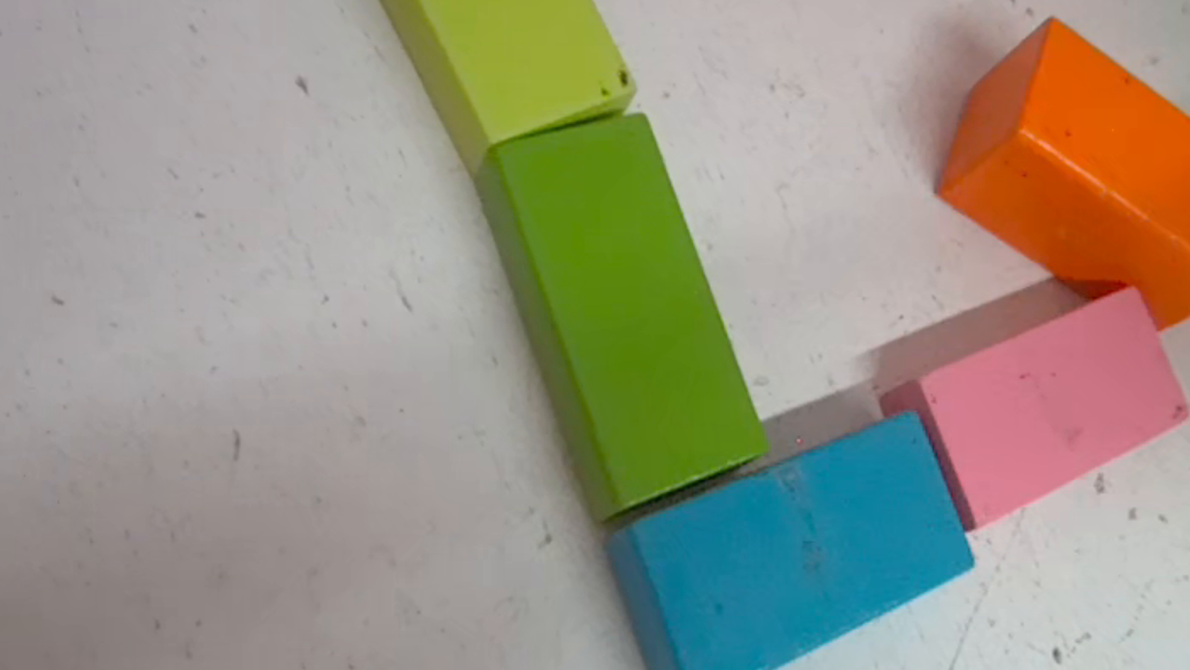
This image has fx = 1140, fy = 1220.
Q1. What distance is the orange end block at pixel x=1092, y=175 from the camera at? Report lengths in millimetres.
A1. About 221 millimetres.

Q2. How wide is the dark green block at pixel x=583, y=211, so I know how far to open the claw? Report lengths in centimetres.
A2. Best guess: 3.1 centimetres.

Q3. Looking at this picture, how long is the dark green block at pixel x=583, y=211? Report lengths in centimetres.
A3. Approximately 6.0 centimetres.

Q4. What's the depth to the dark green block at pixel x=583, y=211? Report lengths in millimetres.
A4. 190 millimetres, roughly.

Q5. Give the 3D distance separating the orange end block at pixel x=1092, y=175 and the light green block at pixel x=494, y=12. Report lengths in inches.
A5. They're about 4.5 inches apart.

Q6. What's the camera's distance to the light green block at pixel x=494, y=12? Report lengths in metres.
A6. That's 0.193 metres.

